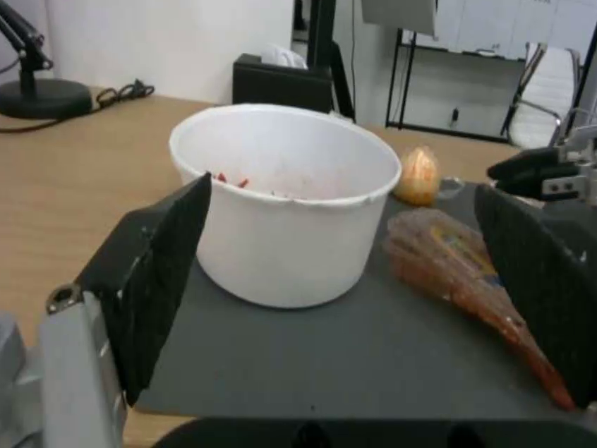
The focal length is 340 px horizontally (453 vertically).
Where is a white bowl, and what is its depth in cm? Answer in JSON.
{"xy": [288, 221], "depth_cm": 26.4}
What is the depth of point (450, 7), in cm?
271.2
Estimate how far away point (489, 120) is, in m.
3.220
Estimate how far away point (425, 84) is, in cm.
309.0
